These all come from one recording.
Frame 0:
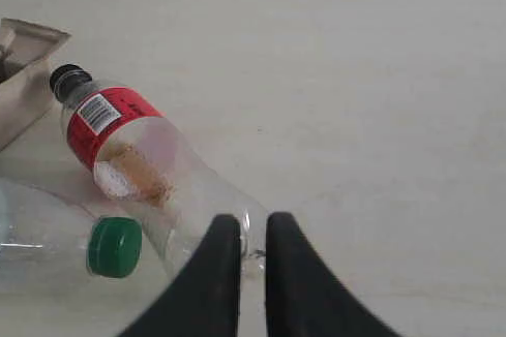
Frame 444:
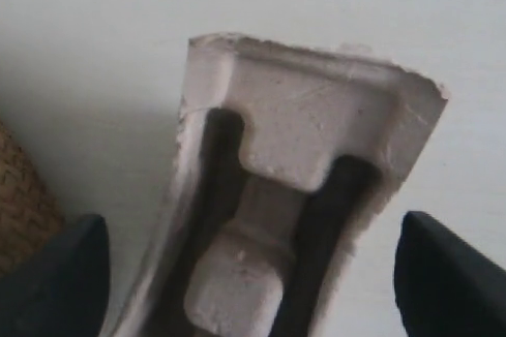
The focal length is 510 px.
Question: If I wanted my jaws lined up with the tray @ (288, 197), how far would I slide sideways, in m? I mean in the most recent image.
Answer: 0.010 m right

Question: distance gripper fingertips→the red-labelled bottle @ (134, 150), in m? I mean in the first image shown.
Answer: 0.212 m

